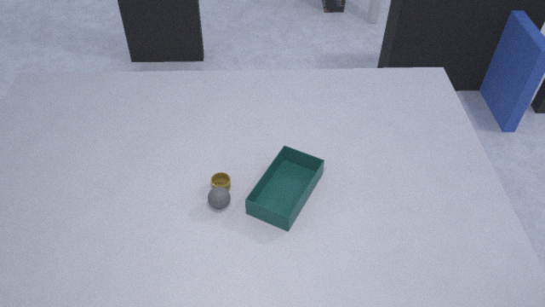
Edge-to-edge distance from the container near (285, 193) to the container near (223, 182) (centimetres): 6.1 cm
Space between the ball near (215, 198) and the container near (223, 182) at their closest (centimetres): 0.5 cm
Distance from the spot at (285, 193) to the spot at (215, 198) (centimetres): 15.6 cm
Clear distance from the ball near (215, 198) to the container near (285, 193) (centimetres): 3.5 cm
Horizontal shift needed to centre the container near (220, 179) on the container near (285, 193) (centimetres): 14.0 cm
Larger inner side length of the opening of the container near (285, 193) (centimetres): 17.2 cm
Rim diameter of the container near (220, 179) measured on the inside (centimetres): 3.8 cm
